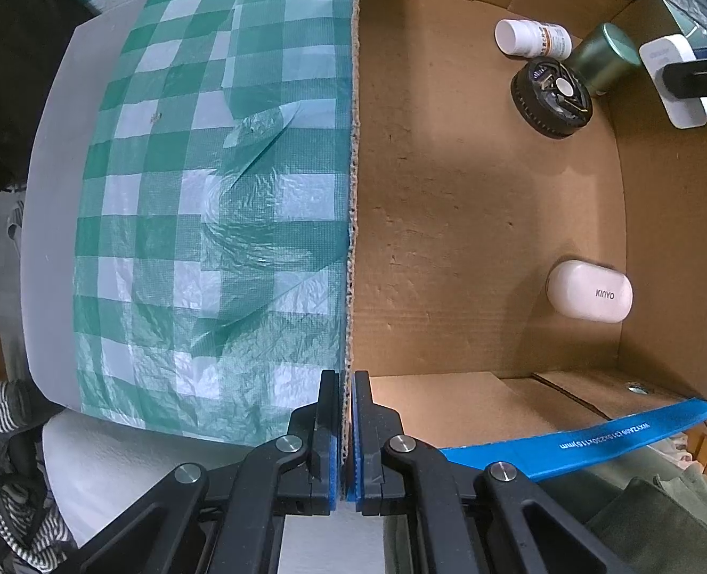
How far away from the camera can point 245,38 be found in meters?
0.18

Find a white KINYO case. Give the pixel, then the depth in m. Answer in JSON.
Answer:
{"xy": [589, 292], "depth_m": 0.166}

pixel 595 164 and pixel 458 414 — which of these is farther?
pixel 595 164

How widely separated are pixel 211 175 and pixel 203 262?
0.06 meters

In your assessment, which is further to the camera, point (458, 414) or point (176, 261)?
point (176, 261)

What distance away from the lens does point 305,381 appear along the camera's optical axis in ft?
0.63

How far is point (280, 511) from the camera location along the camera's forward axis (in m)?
0.06

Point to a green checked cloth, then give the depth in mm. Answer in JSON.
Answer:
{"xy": [215, 191], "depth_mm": 185}

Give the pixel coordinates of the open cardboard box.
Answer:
(355,148)

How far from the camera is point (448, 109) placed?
185 millimetres

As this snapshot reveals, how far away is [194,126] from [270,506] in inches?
8.62

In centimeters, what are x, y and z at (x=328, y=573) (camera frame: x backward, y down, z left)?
(-21.2, 26.0, 1.9)

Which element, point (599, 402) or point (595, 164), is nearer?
point (599, 402)

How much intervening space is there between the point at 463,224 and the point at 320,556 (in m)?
0.29

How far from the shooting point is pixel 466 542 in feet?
0.14

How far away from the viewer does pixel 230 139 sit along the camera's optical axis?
7.21 inches

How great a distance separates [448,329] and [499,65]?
0.20m

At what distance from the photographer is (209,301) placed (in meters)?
0.19

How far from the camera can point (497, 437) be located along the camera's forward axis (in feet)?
0.36

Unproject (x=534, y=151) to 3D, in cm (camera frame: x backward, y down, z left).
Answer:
(-18.7, -9.4, -12.6)
